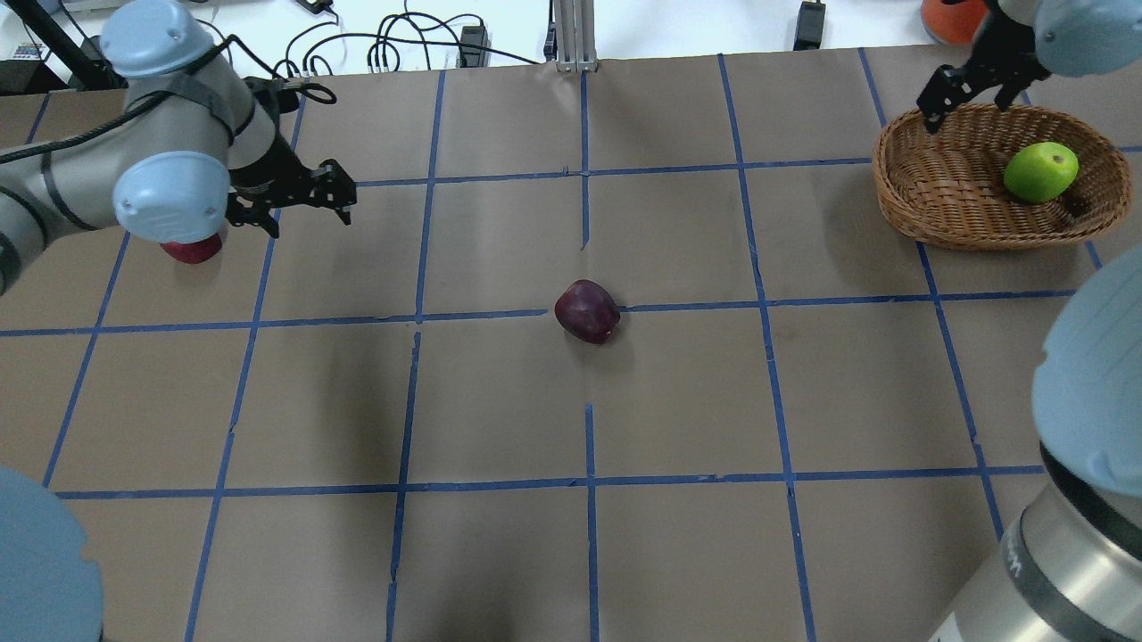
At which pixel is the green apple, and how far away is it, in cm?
(1045, 170), 84.4 cm
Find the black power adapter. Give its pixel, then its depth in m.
(810, 21), 1.158 m
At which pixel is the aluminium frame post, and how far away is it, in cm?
(575, 47), 102.2 cm
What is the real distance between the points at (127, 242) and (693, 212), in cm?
88.8
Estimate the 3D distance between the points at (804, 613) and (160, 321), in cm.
95.2
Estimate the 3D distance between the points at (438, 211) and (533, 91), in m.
0.273
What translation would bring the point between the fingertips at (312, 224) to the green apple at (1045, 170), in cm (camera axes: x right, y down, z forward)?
97.1, -8.0, 5.0
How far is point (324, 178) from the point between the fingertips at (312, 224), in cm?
10.6
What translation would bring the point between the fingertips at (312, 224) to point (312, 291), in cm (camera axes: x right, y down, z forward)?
-5.4, 7.9, 12.9
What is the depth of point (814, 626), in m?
0.707
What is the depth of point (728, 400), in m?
0.824
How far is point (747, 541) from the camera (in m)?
0.747
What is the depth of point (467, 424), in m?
0.828
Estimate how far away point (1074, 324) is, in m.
0.303
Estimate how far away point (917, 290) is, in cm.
86.9
